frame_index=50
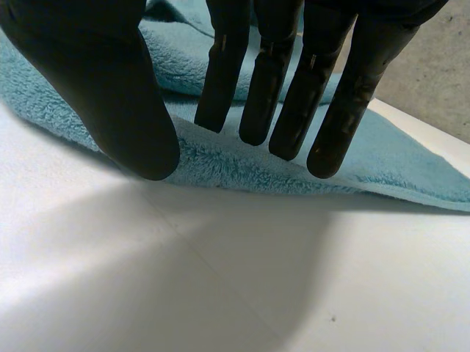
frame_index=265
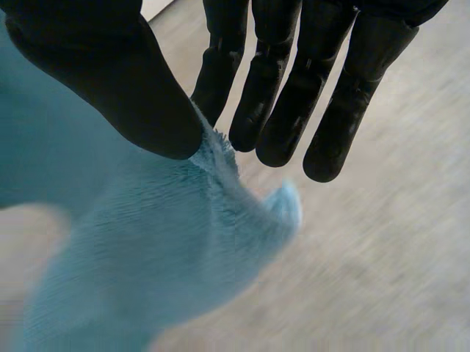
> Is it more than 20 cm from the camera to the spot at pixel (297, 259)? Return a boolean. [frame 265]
true
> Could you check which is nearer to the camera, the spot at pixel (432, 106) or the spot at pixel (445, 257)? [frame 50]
the spot at pixel (445, 257)
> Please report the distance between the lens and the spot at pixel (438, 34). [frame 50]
approx. 46.7 cm
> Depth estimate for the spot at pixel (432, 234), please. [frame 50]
approx. 25.5 cm
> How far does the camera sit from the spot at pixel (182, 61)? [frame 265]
approx. 83.4 cm
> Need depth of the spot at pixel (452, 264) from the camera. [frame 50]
approx. 23.7 cm
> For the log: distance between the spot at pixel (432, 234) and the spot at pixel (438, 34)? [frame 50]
approx. 38.5 cm
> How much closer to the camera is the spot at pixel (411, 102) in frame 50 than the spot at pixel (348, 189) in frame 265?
10.2 cm
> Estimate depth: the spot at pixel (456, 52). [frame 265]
approx. 71.0 cm
